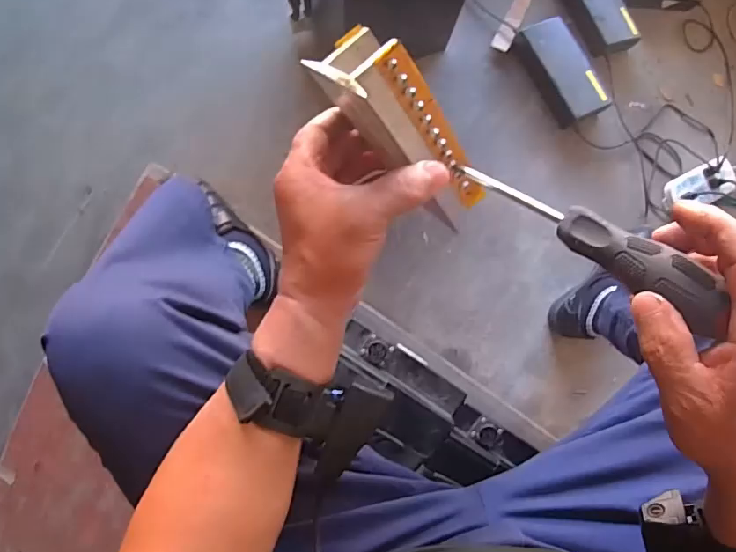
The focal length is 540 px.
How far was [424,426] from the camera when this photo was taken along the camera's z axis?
0.56 meters

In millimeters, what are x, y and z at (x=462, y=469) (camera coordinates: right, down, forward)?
(104, 209, 557)

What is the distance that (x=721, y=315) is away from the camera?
216 millimetres

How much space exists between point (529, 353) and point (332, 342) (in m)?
0.69

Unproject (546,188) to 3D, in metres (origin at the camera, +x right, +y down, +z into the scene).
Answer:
(0.319, -0.165, 0.934)

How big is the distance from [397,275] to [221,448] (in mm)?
657

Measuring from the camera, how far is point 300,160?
33.8cm

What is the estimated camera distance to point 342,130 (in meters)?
0.37

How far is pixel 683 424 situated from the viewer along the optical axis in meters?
0.22

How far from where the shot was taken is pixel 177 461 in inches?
12.30

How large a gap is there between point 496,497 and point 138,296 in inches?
13.32

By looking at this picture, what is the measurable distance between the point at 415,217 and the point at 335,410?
63.5 cm

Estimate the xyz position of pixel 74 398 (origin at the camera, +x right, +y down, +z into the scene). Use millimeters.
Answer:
(-201, 77, 323)

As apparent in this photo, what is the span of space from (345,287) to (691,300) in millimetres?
195

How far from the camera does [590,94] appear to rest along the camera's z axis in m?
0.87

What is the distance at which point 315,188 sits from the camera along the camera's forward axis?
0.32 meters

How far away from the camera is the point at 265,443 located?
12.05 inches

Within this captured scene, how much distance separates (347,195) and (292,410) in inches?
5.21
